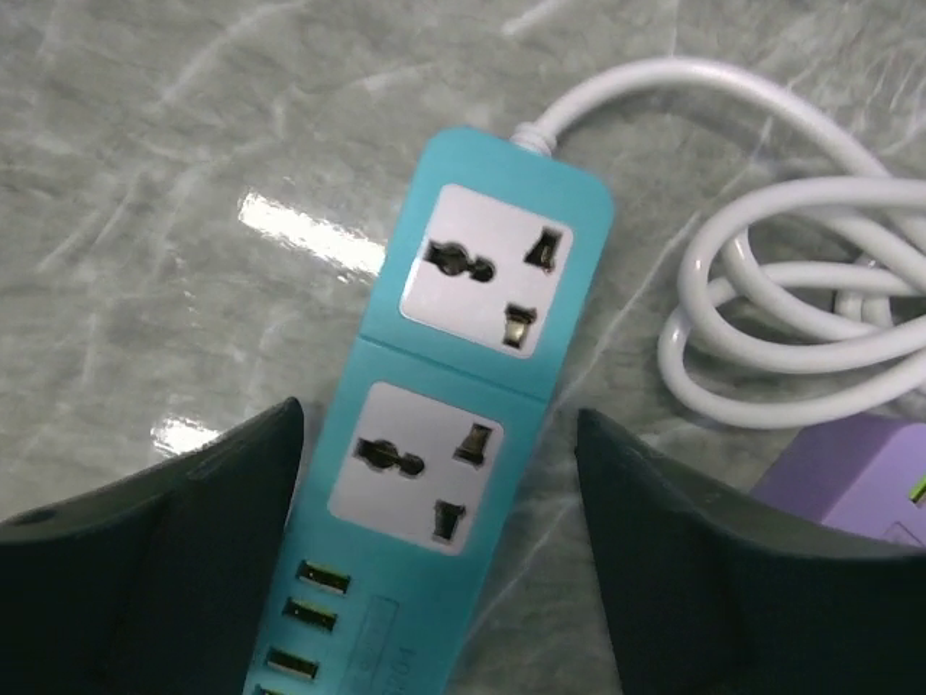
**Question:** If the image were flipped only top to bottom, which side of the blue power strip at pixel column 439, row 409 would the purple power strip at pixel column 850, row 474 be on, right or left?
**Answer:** right

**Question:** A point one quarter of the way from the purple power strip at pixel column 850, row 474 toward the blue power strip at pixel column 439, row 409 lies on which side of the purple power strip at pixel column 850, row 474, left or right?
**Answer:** left

